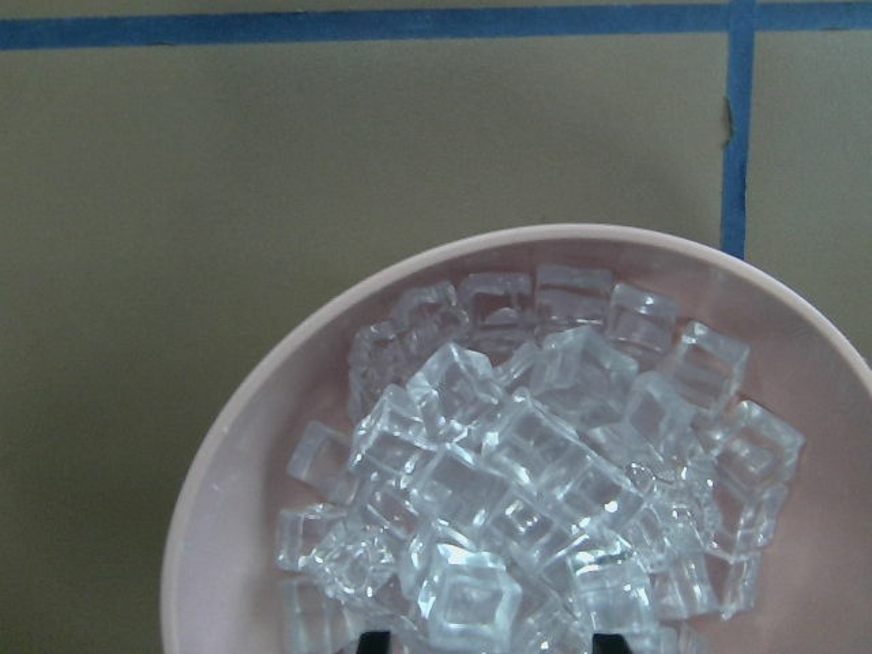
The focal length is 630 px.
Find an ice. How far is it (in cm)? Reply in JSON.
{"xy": [319, 462], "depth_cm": 21.5}
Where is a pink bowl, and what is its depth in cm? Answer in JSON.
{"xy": [807, 374], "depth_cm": 17.3}
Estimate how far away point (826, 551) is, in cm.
19.8
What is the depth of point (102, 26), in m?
0.22
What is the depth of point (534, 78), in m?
0.23
